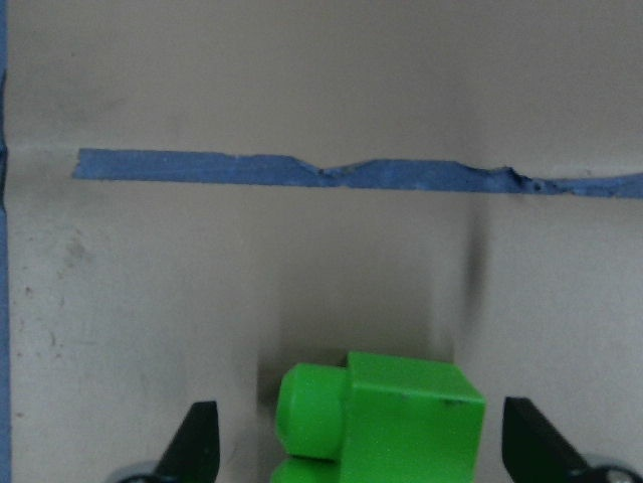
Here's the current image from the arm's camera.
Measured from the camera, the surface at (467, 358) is 0.163 meters away.
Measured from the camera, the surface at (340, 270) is 0.160 meters away.
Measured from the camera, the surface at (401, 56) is 0.155 meters away.
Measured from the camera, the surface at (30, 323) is 0.161 meters away.
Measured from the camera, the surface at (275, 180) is 0.158 meters away.
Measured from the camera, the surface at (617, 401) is 0.164 meters away.
